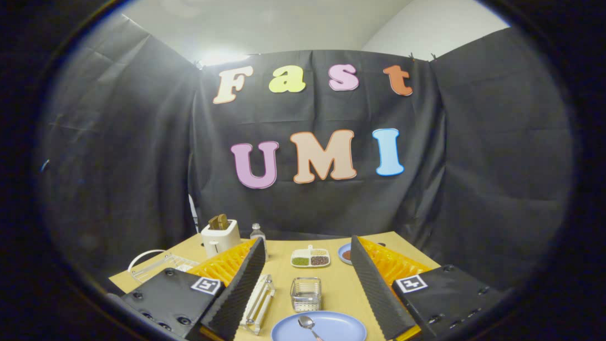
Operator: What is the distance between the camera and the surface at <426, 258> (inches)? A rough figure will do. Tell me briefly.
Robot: From the viewpoint of this photo, the surface at <426, 258> is 20 inches away.
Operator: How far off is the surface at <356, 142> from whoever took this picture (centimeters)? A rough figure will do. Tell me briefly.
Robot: The surface at <356, 142> sits 96 centimeters from the camera.
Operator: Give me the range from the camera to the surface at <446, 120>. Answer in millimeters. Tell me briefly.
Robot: Relative to the camera, the surface at <446, 120> sits at a depth of 848 millimeters.
